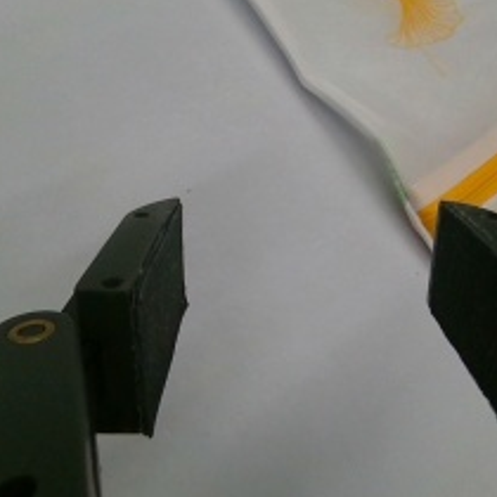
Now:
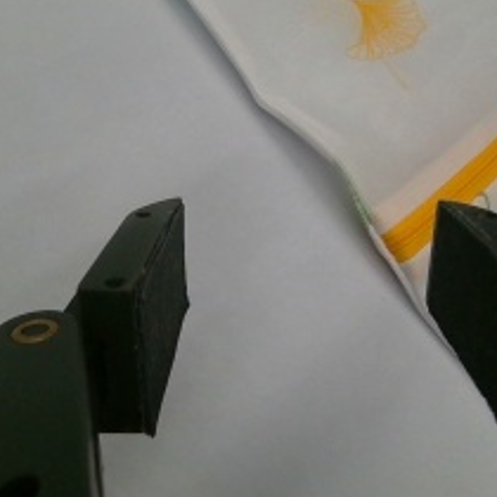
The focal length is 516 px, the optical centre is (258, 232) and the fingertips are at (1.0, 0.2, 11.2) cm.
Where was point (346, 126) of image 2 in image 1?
[386, 108]
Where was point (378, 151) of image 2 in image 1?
[417, 133]
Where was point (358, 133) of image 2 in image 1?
[397, 115]
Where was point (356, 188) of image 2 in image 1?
[395, 165]
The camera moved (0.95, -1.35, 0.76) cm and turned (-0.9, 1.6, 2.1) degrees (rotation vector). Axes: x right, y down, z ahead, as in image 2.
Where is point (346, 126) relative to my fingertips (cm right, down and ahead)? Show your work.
Match in image 1: (386, 108)
Lens distortion: small
Without the rotation = (386, 108) rotated by (0.9, -1.6, -2.1) degrees = (367, 96)
Disparity in y = 96 - 126 = -30 px
Pixels from centre = 96 - 232 = -136 px
Depth = (focal length * move down - pixels from centre * move ahead) / disparity = (516 * (-1.35) - (-136) * 0.76) / (-30) = (-696.6 - (-103.36)) / (-30) = -593.24 / (-30) = 19.8 cm
Right of the camera = (x - centre x) * depth / focal length = (346 - 258) * 19.8 / 516 = 3.4 cm
Down from the camera = (y - centre y) * depth / focal length = (126 - 232) * 19.8 / 516 = -4.1 cm
From the fingertips = (right, down, depth) - fingertips = (3.4, -4.1, 19.8) - (1.0, 0.2, 11.2) = (2.4, -4.3, 8.6) cm
Between the fingers? no
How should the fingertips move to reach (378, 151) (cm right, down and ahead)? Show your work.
Match in image 1: (417, 133)
Lens distortion: small
Without the rotation = (417, 133) rotated by (0.9, -1.6, -2.1) degrees = (398, 120)
Disparity in y = 120 - 151 = -31 px
Pixels from centre = 120 - 232 = -112 px
Depth = (focal length * move down - pixels from centre * move ahead) / disparity = (516 * (-1.35) - (-112) * 0.76) / (-31) = (-696.6 - (-85.12)) / (-31) = -611.48 / (-31) = 19.7 cm
Right of the camera = (x - centre x) * depth / focal length = (378 - 258) * 19.7 / 516 = 4.6 cm
Down from the camera = (y - centre y) * depth / focal length = (151 - 232) * 19.7 / 516 = -3.1 cm
From the fingertips = (right, down, depth) - fingertips = (4.6, -3.1, 19.7) - (1.0, 0.2, 11.2) = (3.6, -3.3, 8.5) cm
Between the fingers? no
